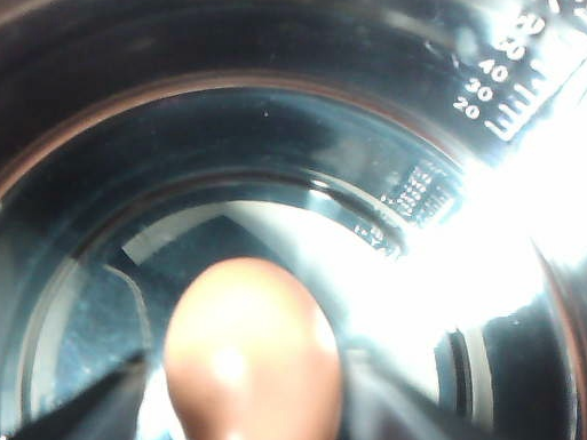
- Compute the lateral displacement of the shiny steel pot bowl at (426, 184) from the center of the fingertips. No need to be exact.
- 53 mm right
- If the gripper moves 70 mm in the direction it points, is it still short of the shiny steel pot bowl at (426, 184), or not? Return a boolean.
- False
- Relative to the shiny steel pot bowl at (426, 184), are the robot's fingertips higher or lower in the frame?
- Lower
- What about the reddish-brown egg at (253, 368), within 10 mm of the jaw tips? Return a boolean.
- False
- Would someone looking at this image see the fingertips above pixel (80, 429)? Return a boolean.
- True
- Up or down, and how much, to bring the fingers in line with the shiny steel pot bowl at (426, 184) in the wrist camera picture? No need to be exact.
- 38 mm up
